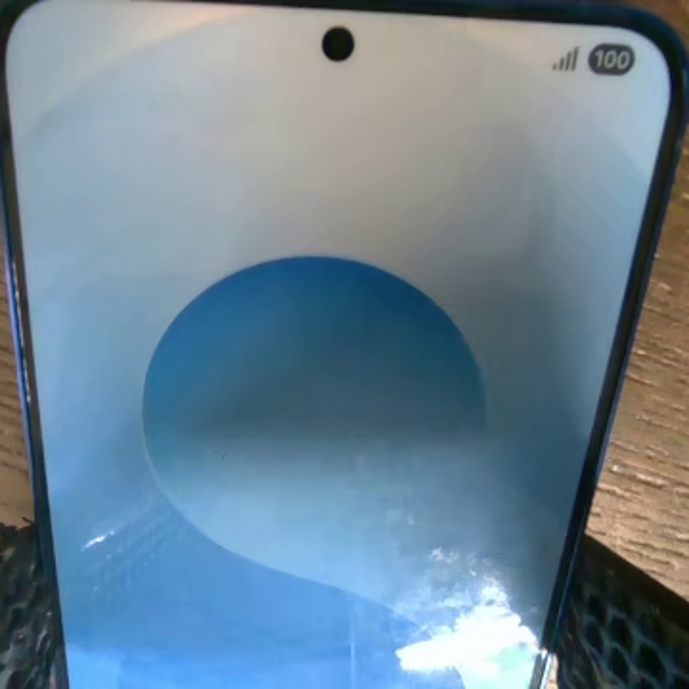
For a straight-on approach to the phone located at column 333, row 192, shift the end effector 0.003 m right and 0.057 m up.
